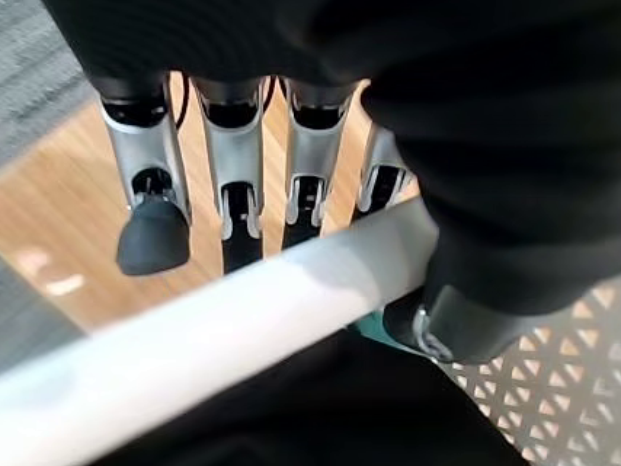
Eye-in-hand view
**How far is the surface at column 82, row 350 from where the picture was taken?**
Maybe 0.095m.

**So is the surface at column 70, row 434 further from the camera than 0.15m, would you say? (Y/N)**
N

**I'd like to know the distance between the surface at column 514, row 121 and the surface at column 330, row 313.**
Close to 0.062m.

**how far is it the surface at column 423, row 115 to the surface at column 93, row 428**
roughly 0.082m

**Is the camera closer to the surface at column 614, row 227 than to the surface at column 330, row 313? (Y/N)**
Y

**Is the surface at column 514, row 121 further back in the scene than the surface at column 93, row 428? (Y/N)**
N

